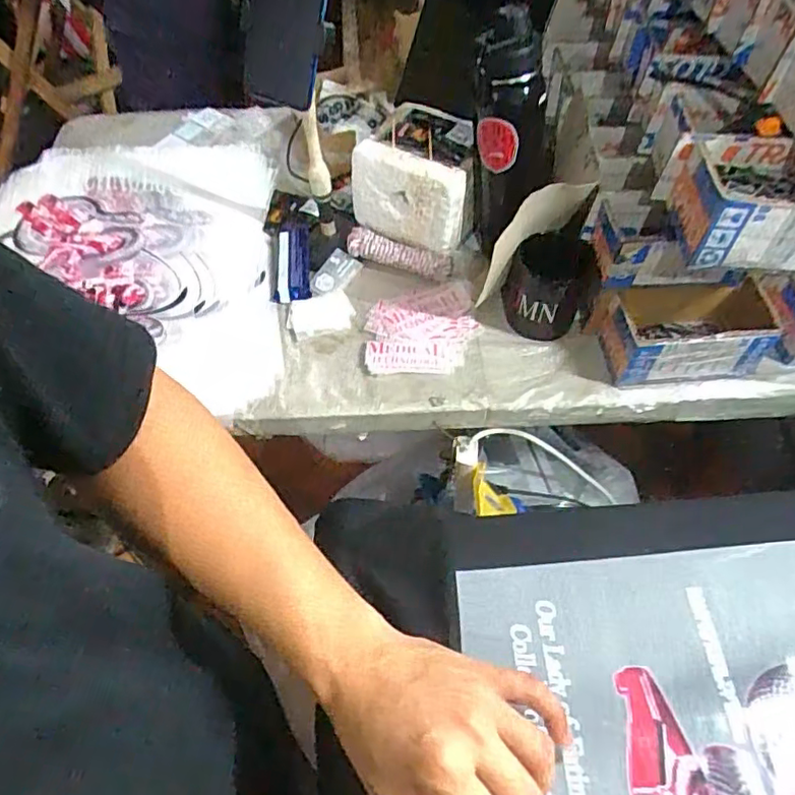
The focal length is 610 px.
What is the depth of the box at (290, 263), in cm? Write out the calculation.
Opposite edges: (292, 223), (292, 301)
Real span ≈ 10.0 cm
Span in pixels = 301 − 223 = 78 px
Distance from the camera = focal length × real span ÷ span in pixels = 610 × 10.0 ÷ 78 = 78.2 cm
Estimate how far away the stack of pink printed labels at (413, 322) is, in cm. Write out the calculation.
Opposite edges: (363, 327), (478, 327)
Real span ≈ 13.6 cm
Span in pixels = 478 − 363 = 115 px
Distance from the camera = focal length × real span ÷ span in pixels = 610 × 13.6 ÷ 115 = 72.1 cm
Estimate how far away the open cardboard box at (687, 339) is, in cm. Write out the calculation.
Opposite edges: (598, 339), (777, 324)
Real span ≈ 19.8 cm
Span in pixels = √((777 − 598)² + (339 − 324)²) = 180 px
Distance from the camera = focal length × real span ÷ span in pixels = 610 × 19.8 ÷ 180 = 67.1 cm
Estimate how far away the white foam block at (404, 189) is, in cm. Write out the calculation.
Opposite edges: (351, 175), (472, 212)
Real span ≈ 15.7 cm
Span in pixels = √((472 − 351)² + (212 − 175)²) = 127 px
Distance from the camera = focal length × real span ÷ span in pixels = 610 × 15.7 ÷ 127 = 75.4 cm
